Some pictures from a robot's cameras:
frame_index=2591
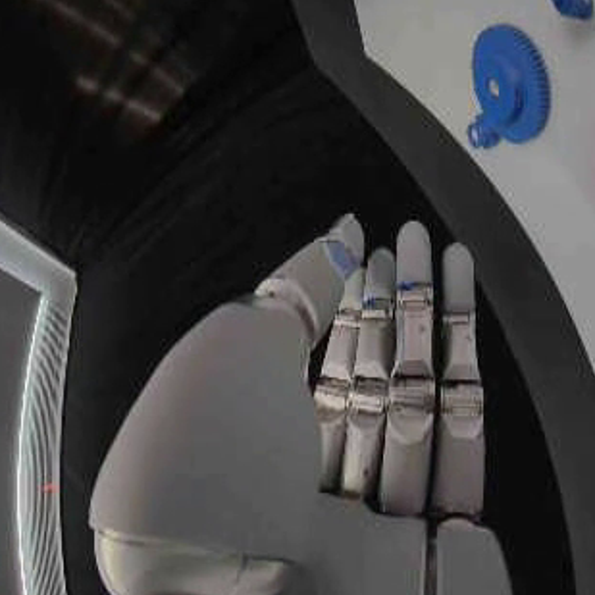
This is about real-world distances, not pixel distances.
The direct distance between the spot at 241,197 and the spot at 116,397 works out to 89.2cm.
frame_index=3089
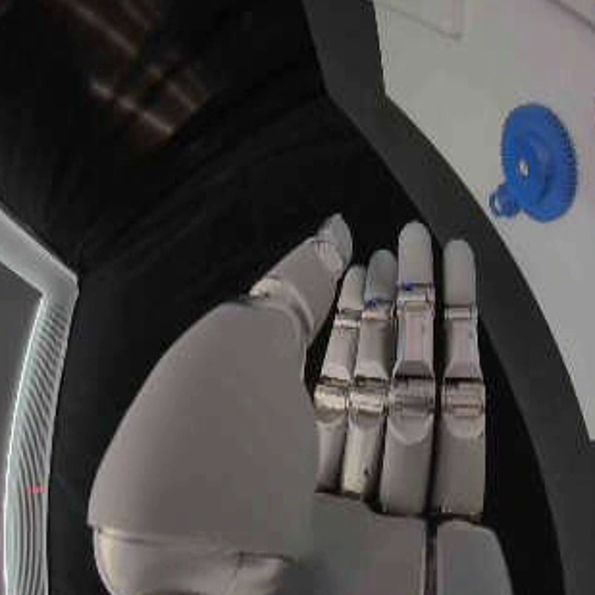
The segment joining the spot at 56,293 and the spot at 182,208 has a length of 89.4cm.
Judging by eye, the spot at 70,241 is 119.9cm from the camera.
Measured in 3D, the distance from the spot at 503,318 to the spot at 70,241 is 185.9cm.
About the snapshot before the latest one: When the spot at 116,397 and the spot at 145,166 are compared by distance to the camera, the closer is the spot at 116,397.
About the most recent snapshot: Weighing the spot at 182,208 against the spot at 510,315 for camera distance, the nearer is the spot at 510,315.
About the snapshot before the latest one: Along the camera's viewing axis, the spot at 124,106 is 94.2cm out.
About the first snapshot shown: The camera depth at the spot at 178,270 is 102.2cm.
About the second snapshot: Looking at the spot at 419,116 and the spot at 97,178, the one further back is the spot at 97,178.
